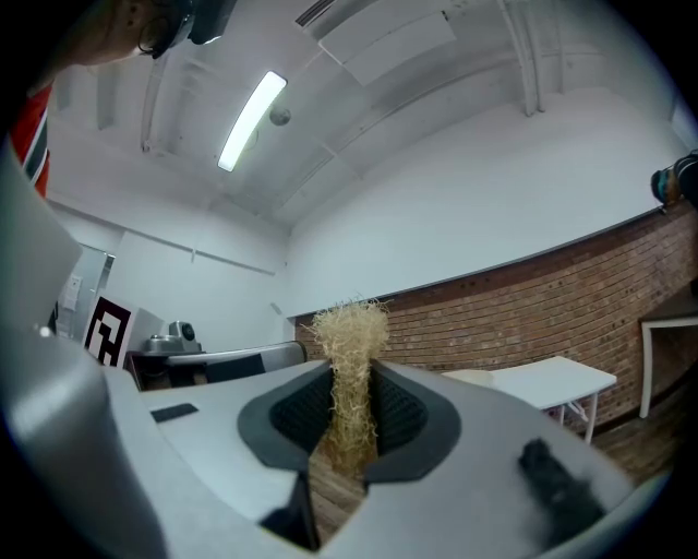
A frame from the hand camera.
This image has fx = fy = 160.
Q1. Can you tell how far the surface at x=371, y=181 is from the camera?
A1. That's 200.4 cm.

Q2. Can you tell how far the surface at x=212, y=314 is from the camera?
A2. That's 178.2 cm.

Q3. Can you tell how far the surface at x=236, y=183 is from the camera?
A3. That's 211.6 cm.

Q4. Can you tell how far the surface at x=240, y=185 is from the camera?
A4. That's 215.3 cm.

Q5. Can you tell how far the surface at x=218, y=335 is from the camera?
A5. That's 176.2 cm.

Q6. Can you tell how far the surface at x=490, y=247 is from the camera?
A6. That's 101.1 cm.

